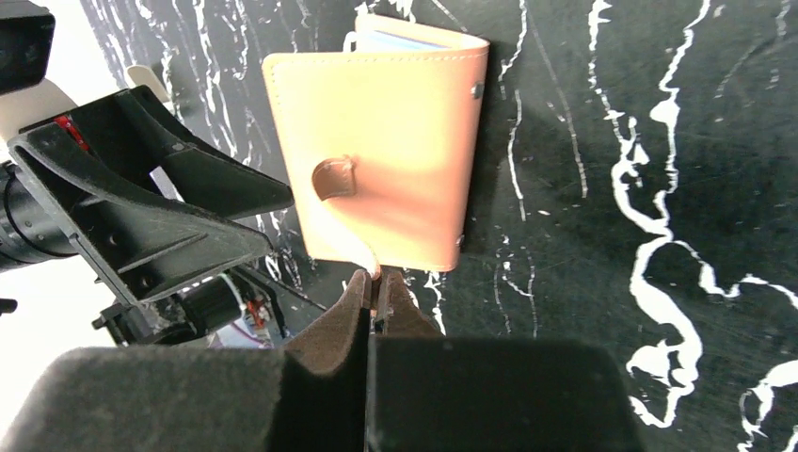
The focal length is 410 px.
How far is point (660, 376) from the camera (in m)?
0.161
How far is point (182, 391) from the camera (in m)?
0.031
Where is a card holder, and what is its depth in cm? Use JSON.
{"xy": [375, 105], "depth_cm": 16.0}
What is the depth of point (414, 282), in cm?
25.3
